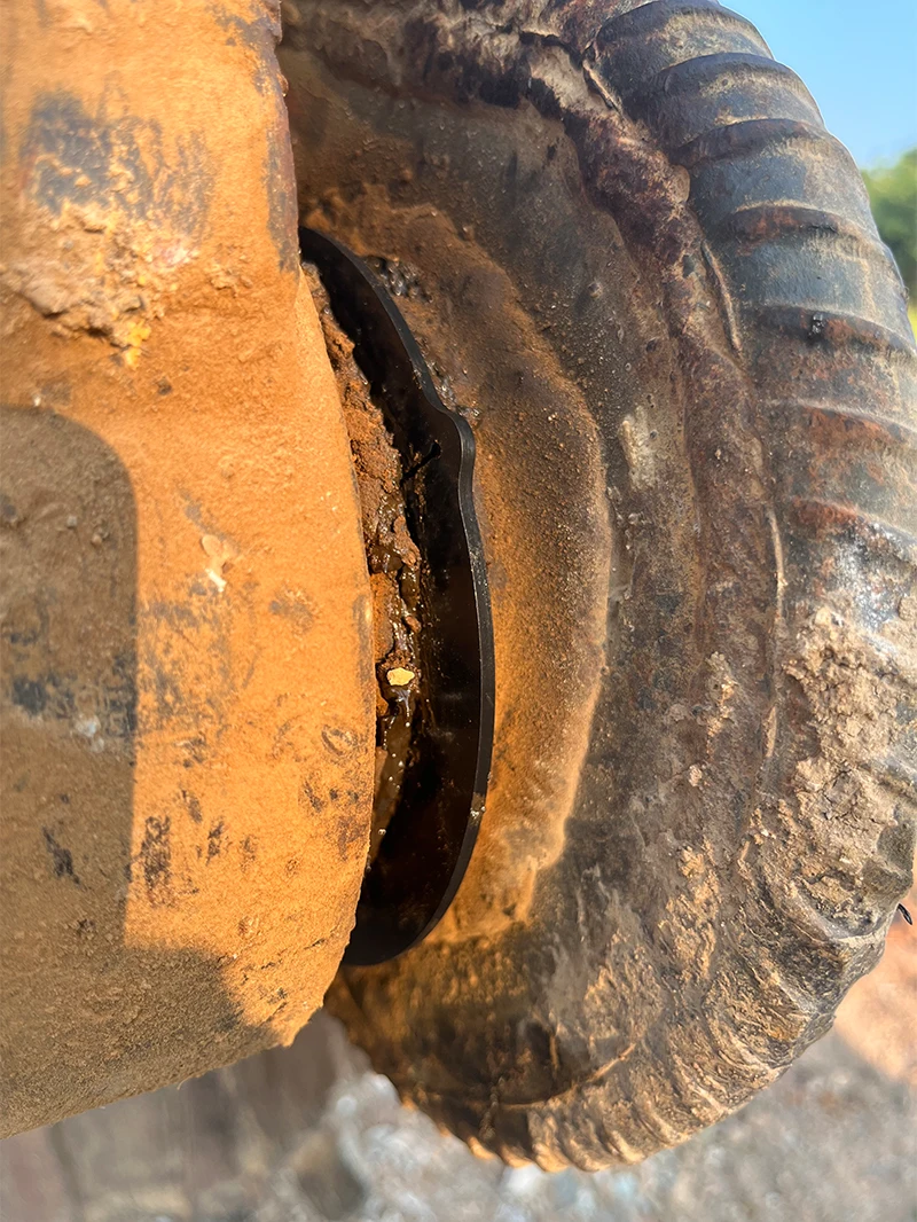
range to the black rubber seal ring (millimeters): 655
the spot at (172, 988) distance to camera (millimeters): 532
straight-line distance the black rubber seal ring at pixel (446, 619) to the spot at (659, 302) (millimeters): 217
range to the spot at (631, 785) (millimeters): 660
